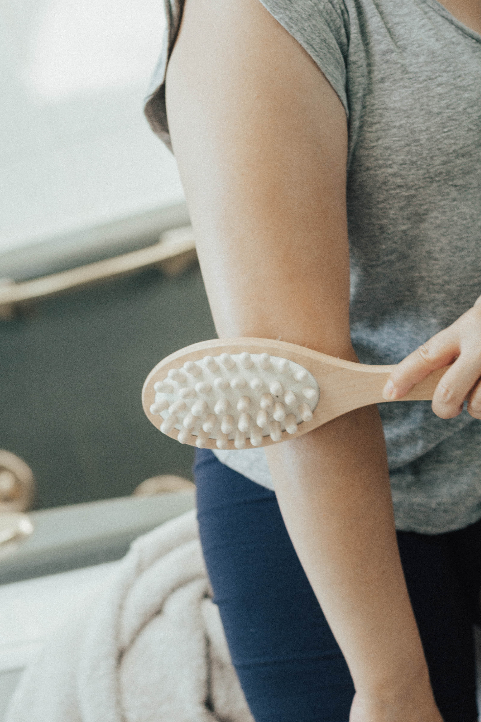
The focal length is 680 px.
The wooden massage brush at (259, 392) sits 17 in from the camera.
